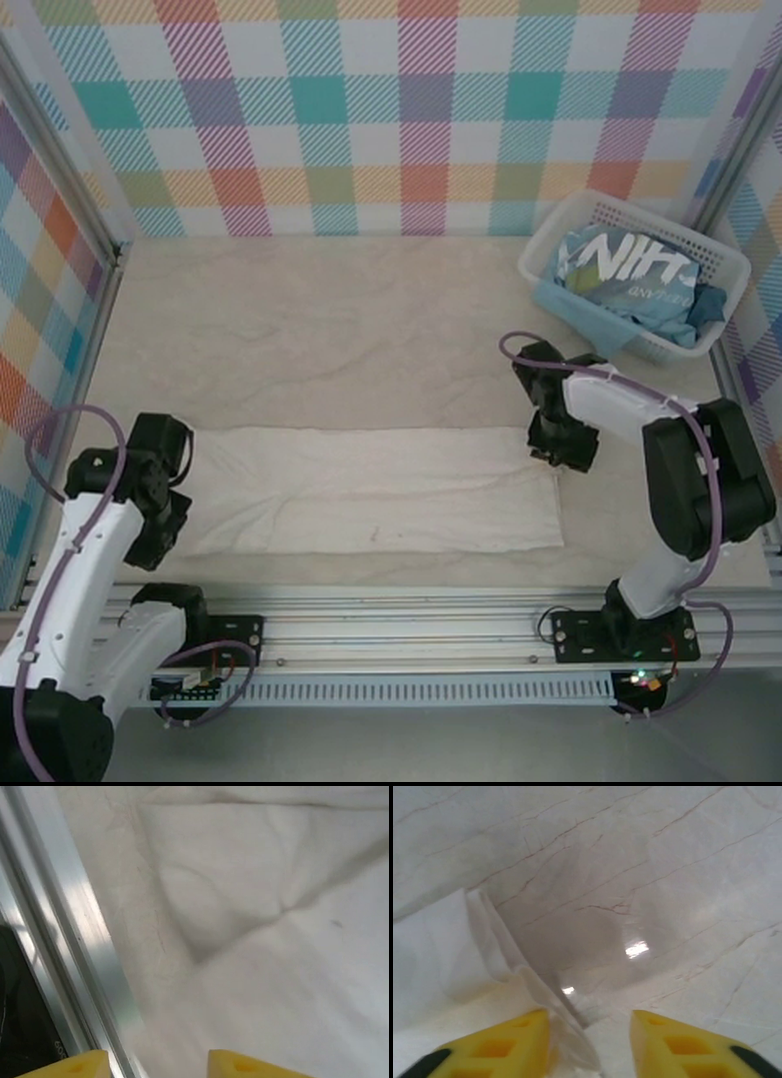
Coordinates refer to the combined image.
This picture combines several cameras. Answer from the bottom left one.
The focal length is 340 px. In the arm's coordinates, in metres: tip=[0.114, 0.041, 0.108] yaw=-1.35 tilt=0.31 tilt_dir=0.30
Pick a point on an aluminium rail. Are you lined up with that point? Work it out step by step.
Aluminium rail: pixel (65, 929)
Going straight down, the gripper lands at: (161, 976)
Error right in the image ~ -0.053 m
Error up in the image ~ 0.026 m
Image right, in the arm's axes = (cos(yaw), sin(yaw)) = (cos(-1.35), sin(-1.35)) = (0.219, -0.976)
Image up, in the arm's axes = (-sin(yaw), cos(yaw)) = (0.976, 0.219)
Move = error right * image right + error up * image up = -0.053 * (0.219, -0.976) + 0.026 * (0.976, 0.219) = (0.014, 0.057) m
Target = tip + move = (0.114, 0.041) + (0.014, 0.057) = (0.128, 0.098) m
Distance to move = sqrt(0.014**2 + 0.057**2) = 0.059 m
Lined up (within 0.02 m)? 0.059 >= 0.02, so no
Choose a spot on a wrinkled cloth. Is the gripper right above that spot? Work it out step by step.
Wrinkled cloth: pixel (300, 904)
Going straight down, the gripper lands at: (161, 976)
Error right in the image ~ 0.072 m
Error up in the image ~ 0.039 m
Image right, in the arm's axes = (cos(yaw), sin(yaw)) = (cos(-1.35), sin(-1.35)) = (0.219, -0.976)
Image up, in the arm's axes = (-sin(yaw), cos(yaw)) = (0.976, 0.219)
Move = error right * image right + error up * image up = 0.072 * (0.219, -0.976) + 0.039 * (0.976, 0.219) = (0.054, -0.062) m
Target = tip + move = (0.114, 0.041) + (0.054, -0.062) = (0.168, -0.021) m
Distance to move = sqrt(0.054**2 + (-0.062)**2) = 0.082 m
Lined up (within 0.02 m)? 0.082 >= 0.02, so no
